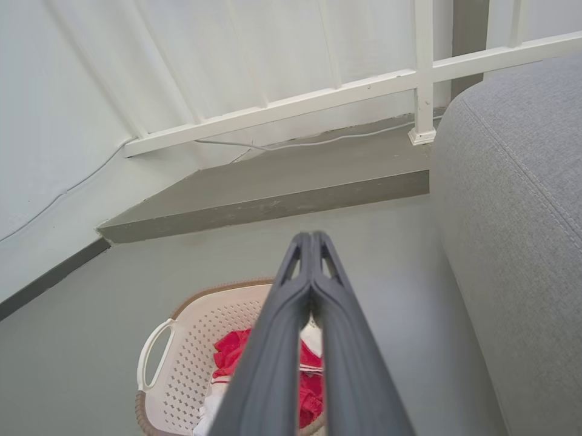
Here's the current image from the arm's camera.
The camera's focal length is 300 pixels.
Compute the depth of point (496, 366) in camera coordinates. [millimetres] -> It's roughly 297 mm from the lens.
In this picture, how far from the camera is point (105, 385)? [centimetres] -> Roughly 60.2 cm from the viewpoint.
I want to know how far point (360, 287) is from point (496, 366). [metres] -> I'd say 0.303 m.
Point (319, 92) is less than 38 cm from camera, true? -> No
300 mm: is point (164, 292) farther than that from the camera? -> Yes
